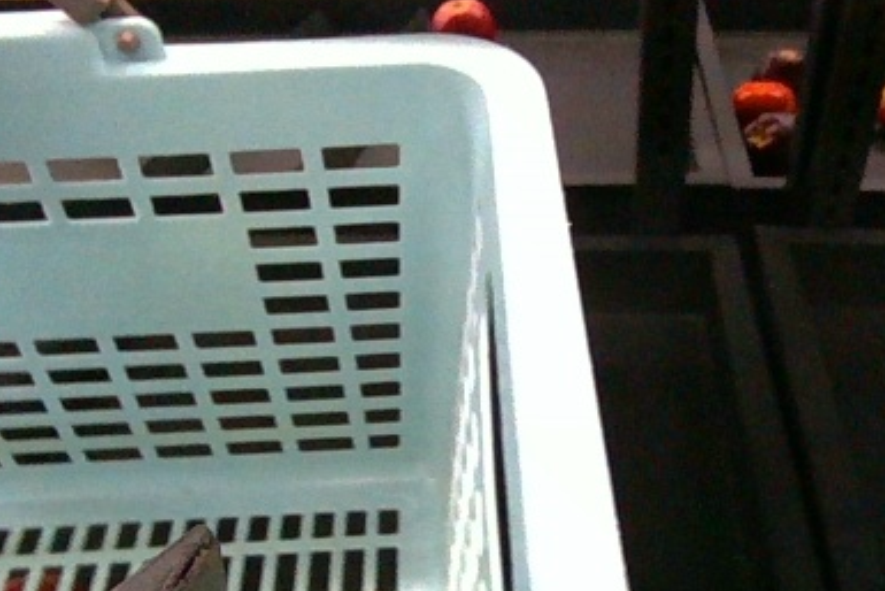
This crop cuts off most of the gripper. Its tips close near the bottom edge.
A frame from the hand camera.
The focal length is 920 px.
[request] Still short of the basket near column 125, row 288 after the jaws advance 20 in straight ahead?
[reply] no
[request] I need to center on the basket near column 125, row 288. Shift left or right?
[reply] Left, judging by the image.
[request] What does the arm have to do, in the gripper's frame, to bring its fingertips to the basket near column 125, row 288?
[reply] Move the gripper 5.6 in to the left, 2.4 in down and 7.9 in forward.
